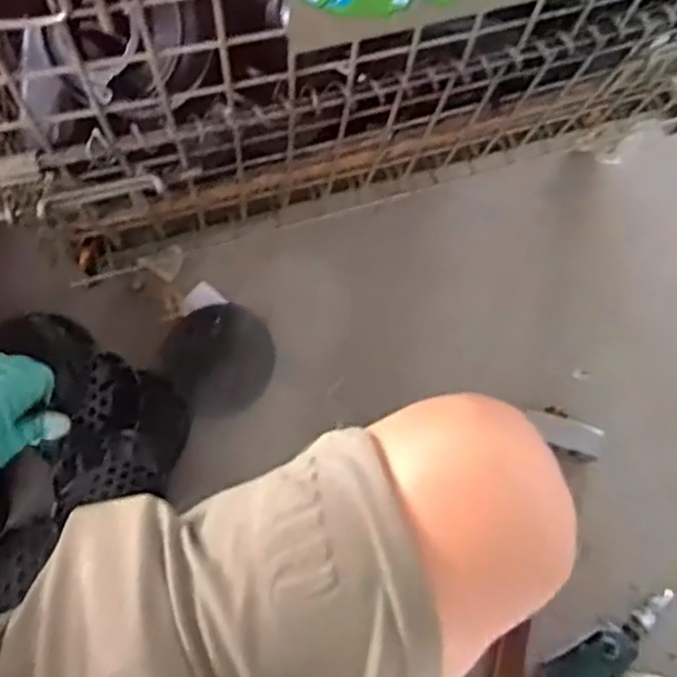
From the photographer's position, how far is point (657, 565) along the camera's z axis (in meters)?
0.85

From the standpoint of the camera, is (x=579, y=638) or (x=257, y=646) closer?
(x=257, y=646)

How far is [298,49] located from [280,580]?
0.34 metres

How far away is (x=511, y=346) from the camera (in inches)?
35.90

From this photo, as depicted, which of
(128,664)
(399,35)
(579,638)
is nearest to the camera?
(128,664)

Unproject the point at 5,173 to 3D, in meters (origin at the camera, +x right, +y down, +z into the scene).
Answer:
(-0.263, -0.130, 0.501)

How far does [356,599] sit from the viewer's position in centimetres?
36.6

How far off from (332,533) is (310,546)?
13mm

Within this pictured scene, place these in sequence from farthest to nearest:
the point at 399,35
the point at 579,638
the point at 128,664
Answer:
the point at 579,638, the point at 399,35, the point at 128,664

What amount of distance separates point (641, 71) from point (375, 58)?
1.148 feet

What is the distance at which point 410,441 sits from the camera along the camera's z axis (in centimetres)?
39.2

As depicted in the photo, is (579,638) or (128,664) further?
(579,638)

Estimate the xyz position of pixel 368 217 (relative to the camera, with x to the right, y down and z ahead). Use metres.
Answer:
(0.034, -0.165, 0.886)

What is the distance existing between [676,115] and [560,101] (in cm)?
23.3

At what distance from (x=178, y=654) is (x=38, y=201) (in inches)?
14.97

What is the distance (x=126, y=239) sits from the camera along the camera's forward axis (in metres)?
0.77

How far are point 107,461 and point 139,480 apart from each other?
0.149 feet

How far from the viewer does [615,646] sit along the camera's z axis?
0.81 meters

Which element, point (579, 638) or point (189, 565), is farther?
point (579, 638)

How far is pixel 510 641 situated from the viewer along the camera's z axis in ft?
2.69

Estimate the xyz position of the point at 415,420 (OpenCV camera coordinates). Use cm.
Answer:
(3.9, 4.0, 40.3)

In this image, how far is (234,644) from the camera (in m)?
0.38

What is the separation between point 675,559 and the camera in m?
0.87
